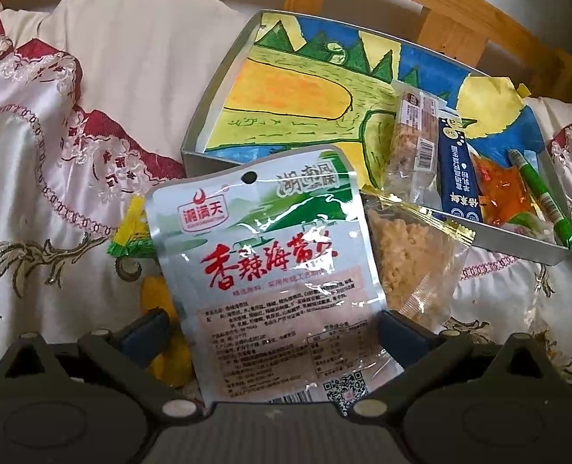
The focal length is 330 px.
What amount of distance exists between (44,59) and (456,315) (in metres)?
0.35

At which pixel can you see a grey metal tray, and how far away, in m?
[202,124], 0.226 m

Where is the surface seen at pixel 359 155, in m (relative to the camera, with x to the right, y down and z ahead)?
(0.061, -0.062, 0.257)

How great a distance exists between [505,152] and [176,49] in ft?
1.18

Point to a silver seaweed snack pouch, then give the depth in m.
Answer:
(268, 273), 0.136 m

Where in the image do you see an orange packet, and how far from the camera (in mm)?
[496, 190], 250 mm

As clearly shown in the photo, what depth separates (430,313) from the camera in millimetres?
149

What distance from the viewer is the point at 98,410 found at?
5.2cm

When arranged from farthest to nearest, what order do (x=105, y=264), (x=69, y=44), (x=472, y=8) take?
(x=472, y=8), (x=69, y=44), (x=105, y=264)

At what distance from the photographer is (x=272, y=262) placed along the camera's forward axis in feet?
0.45

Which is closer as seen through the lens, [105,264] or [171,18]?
[105,264]

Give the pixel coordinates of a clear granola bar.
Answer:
(413,137)

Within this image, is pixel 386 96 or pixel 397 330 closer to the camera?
pixel 397 330

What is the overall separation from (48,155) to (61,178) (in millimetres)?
19

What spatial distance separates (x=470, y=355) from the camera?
0.08 metres

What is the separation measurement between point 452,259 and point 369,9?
1.137 ft

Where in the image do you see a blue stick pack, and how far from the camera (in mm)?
(456,167), 255 mm

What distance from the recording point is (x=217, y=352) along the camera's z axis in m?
0.13

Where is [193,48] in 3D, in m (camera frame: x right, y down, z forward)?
(-0.087, -0.177, 0.268)

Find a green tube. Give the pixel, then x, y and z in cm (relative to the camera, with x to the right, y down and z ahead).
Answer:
[541, 194], at (24.4, -3.7, 23.9)

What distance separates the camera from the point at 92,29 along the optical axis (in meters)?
0.22

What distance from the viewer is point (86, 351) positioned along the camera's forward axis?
0.07m

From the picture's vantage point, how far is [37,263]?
147 millimetres
